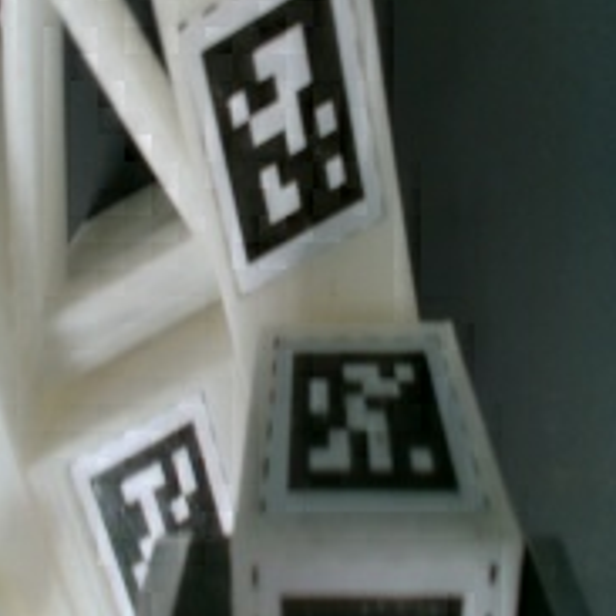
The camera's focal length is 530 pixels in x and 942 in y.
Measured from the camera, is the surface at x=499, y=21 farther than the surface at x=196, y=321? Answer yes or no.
yes

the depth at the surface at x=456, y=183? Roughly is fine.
0.19m

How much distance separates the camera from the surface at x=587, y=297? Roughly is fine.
0.20m

